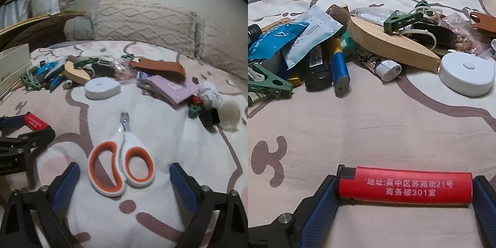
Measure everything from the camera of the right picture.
What's the distance to the white round case near (467, 73) from the camera position?
Answer: 15 cm
quick check: the blue tube near (339, 62) or the red lighter near (407, 182) closer to cam?
Answer: the red lighter
How far off is the point at (388, 172) from whoever took this picture?
Answer: 10 cm
Identify whichever of the point at (438, 7) and the point at (369, 245) lies farther from the camera.
Answer: the point at (438, 7)
i need the depth for the point at (265, 120)
Answer: 14 cm
Depth estimate for the point at (286, 73), please.
Answer: 17 cm
I'm wondering how far the blue tube near (339, 62) is from the white round case near (467, 73).
Answer: 11 cm
Compute the depth of the point at (396, 96) in camera coordinates.
Answer: 15 cm
